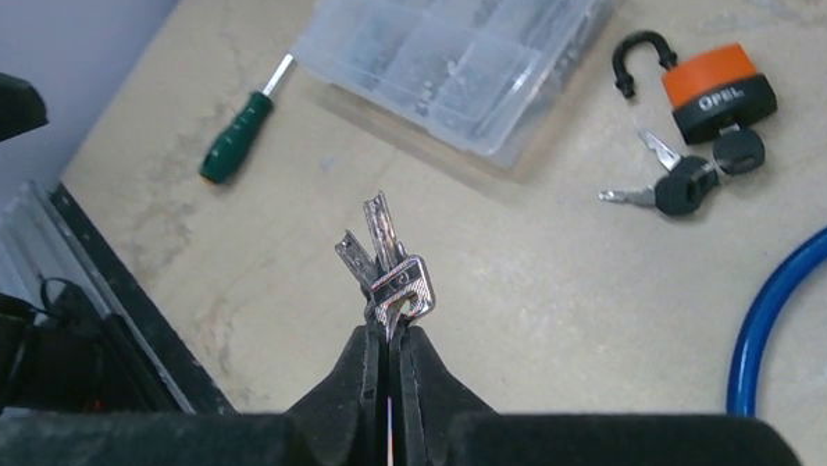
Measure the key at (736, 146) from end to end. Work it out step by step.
Physical span ≈ 2.3 cm
Endpoints: (730, 127), (745, 171)
Span in the image = √((745 - 730)² + (171 - 127)²) = 46 px
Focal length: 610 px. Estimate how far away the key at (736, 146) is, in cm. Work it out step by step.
Distance = focal length × physical span / span in the image = 610 × 2.3 / 46 = 30.5 cm
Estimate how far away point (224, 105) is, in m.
0.56
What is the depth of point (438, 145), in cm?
41.3
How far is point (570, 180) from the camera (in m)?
0.35
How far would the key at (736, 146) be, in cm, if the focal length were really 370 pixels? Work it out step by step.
Distance = focal length × physical span / span in the image = 370 × 2.3 / 46 = 18.5 cm
